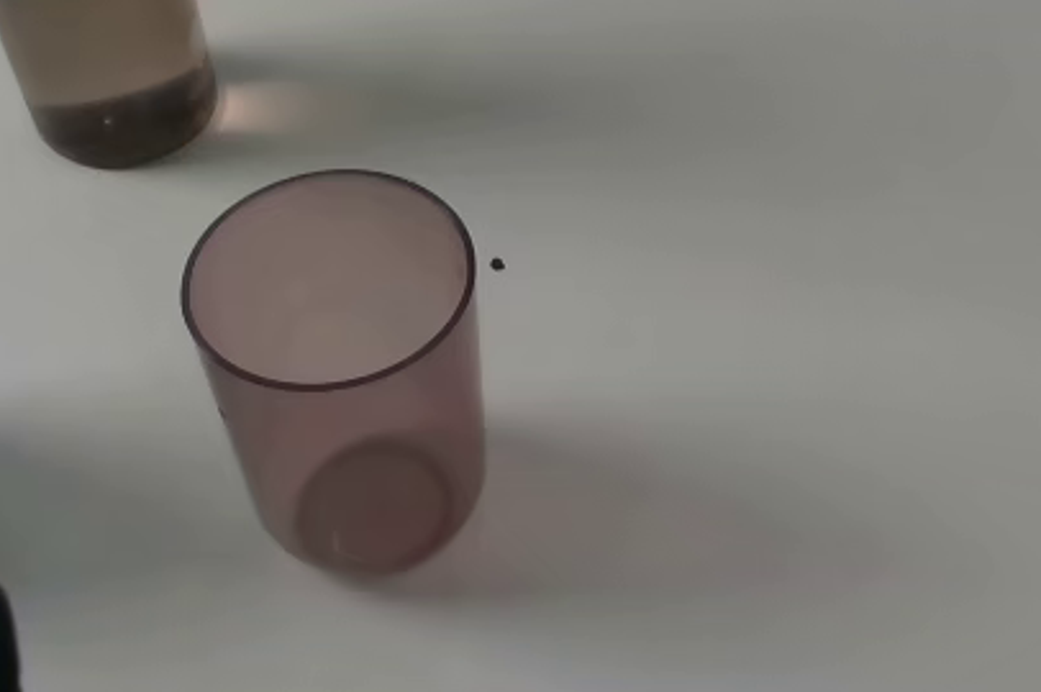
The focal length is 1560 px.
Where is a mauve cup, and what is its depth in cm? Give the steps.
Location: (329, 288)
Edge pixels: (323, 172), (343, 569)
Apparent span = √((343 - 323)² + (569 - 172)²) = 398 px
Real span ≈ 10.4 cm
Depth = focal length · real span / apparent span = 1560 · 10.4 / 398 = 40.8 cm
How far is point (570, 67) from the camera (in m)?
0.573
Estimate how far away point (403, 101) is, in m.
0.558
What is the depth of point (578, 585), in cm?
40.9
